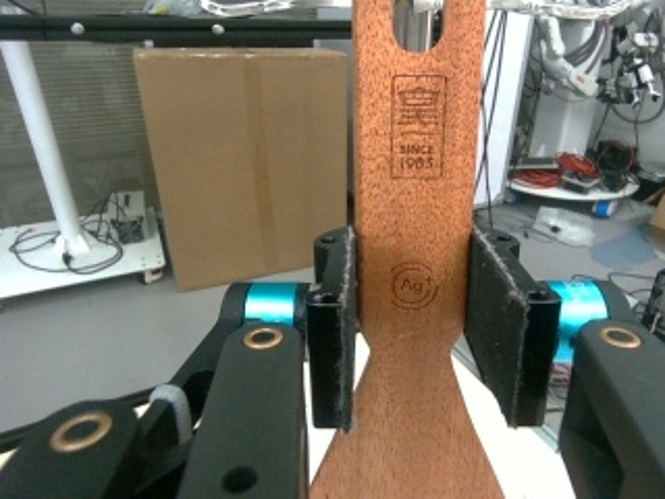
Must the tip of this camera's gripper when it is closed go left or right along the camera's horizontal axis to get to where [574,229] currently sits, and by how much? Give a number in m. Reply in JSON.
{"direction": "right", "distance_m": 1.262}

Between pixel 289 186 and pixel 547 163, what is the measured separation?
1.667 metres

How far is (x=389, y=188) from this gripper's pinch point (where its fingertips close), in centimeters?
2.6

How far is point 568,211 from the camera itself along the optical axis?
97.68 inches

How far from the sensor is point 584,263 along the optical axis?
6.634 ft

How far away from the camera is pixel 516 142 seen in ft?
8.809

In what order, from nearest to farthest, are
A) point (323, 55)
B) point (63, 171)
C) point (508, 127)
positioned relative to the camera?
point (323, 55) → point (63, 171) → point (508, 127)

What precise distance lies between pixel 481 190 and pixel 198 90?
1.447 metres

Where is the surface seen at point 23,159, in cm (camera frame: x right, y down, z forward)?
(-137.3, -40.4, 210.8)

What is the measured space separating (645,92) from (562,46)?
56.3 centimetres

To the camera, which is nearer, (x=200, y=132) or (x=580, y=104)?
(x=200, y=132)

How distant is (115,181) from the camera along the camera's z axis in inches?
87.43

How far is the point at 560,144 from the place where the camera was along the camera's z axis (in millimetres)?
2588

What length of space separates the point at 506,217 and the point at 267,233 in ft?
4.464

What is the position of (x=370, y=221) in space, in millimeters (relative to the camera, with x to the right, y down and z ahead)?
(8, -6, 97)

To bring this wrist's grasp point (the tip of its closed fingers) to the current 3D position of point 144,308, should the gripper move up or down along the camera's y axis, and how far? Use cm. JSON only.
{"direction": "down", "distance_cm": 21.4}

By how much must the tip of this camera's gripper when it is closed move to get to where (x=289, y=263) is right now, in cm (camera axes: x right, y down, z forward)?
(-19.5, 5.1, 184.2)

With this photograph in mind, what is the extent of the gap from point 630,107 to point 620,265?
4.395 feet

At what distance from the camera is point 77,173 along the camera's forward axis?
214.9 centimetres

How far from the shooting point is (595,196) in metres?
2.386

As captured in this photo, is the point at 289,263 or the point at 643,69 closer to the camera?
the point at 289,263

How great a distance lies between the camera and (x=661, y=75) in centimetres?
242.9

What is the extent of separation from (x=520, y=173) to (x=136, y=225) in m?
2.069

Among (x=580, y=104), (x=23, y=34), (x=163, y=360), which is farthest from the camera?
(x=580, y=104)

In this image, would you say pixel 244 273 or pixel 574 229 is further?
pixel 574 229

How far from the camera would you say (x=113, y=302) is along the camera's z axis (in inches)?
69.50

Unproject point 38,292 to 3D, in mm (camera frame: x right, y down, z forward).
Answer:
(-1143, 166, 1841)
